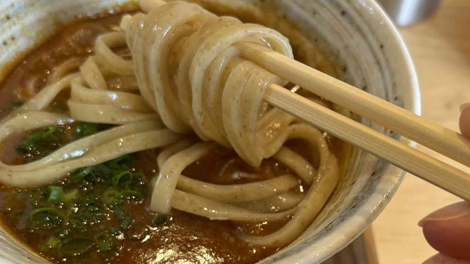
Prompt: Measure how far point column 33, row 39 and the chopped green onion located at column 45, row 217 are from each other.
Response: 75 mm

Prompt: So how far away from us is the chopped green onion located at column 45, row 217 in this picture?
Response: 203 mm

Prompt: Is it more than 500 mm from the camera to point column 167, row 135?
Response: no

Prompt: Estimate the camera's range to point column 207, row 144.
Response: 224 mm

Prompt: Would you say point column 50, row 97 lies more than 140 mm from where the camera is?
Response: yes

Prompt: I want to know how far point column 33, row 39 is from the camera.
Response: 252 mm

